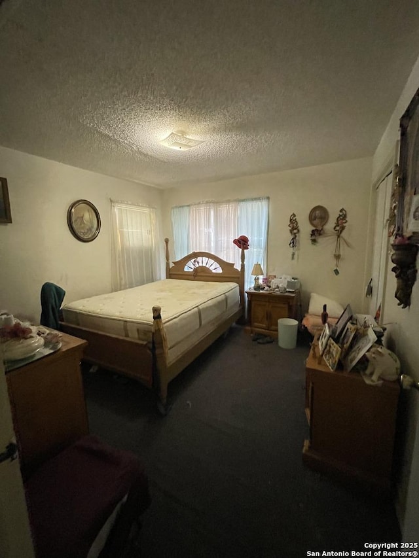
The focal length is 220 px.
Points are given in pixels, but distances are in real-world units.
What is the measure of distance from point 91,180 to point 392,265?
3.86 m

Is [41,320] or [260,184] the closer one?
[41,320]

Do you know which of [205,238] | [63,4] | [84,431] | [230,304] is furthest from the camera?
[205,238]

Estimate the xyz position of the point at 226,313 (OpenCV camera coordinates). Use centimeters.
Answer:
(25, 50, 328)

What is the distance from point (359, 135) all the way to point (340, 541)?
3158 mm

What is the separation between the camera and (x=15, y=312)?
2.67 m

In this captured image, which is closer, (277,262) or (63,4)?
(63,4)

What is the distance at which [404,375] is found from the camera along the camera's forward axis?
3.46 feet

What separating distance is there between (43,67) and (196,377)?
8.96ft

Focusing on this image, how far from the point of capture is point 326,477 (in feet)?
4.48

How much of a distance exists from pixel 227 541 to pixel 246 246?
10.6ft

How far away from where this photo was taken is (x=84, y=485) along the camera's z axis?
917 millimetres

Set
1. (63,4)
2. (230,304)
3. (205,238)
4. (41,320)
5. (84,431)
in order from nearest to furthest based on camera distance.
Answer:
1. (63,4)
2. (84,431)
3. (41,320)
4. (230,304)
5. (205,238)

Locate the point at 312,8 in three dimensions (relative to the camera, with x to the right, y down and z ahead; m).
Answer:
(0.48, -1.26, 1.04)

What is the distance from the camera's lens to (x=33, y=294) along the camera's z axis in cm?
284

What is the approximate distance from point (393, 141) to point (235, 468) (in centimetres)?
279

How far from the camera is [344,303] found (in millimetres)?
3303

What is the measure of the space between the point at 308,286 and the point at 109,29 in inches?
136

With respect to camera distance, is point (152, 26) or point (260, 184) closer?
point (152, 26)

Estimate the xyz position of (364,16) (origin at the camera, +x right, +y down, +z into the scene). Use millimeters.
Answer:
(747, -1264, 1074)

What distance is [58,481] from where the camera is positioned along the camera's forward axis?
36.8 inches

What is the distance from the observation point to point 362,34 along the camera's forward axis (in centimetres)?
117

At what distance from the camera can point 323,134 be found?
230 cm
